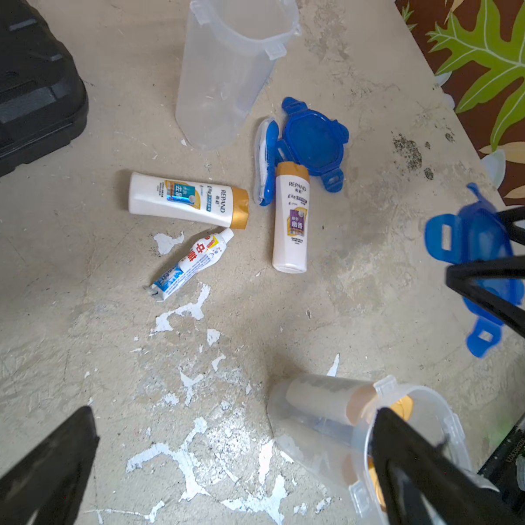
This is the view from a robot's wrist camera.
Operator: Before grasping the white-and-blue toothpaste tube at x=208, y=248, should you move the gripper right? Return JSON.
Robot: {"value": false}
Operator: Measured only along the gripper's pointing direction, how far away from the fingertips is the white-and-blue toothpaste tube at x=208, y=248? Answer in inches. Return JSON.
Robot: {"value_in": 7.9}
